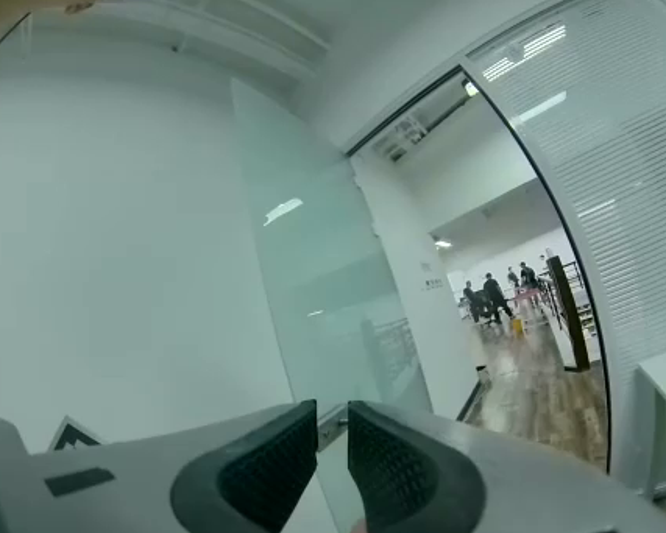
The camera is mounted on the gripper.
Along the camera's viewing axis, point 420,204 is 2.93 meters out.
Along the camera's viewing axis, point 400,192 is 2.62 meters out.
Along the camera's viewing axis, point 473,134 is 2.41 meters out.
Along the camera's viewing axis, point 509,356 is 2.92 meters out.
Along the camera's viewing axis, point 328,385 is 0.59 meters out.
